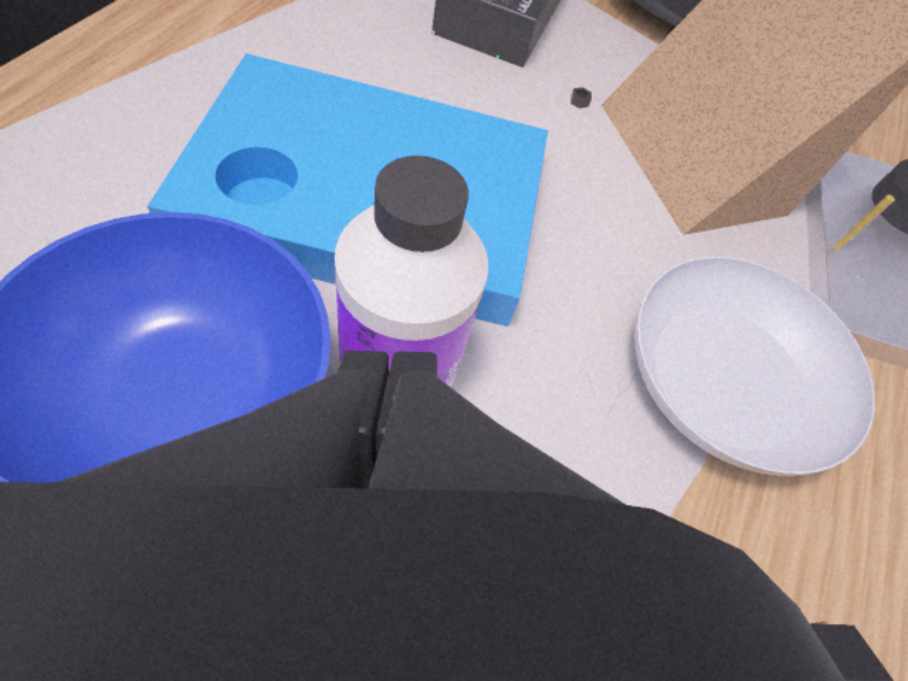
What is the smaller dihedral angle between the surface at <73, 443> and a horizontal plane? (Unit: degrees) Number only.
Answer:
39
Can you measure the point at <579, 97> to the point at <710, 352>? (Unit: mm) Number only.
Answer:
197
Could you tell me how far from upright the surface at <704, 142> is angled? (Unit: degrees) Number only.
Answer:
30
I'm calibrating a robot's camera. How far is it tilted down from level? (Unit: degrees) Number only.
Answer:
59
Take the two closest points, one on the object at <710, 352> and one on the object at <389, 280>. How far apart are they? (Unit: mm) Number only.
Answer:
84
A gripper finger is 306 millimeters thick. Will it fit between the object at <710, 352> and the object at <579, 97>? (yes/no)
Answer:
no
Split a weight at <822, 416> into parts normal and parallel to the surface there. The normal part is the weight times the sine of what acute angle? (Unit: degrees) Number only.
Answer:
54
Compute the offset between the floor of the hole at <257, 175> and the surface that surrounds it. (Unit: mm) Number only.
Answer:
22
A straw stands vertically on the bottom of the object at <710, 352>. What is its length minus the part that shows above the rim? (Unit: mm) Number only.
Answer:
23
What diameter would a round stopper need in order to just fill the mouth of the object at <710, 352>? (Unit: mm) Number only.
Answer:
117
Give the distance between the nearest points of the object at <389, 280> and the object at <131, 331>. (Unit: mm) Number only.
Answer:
4
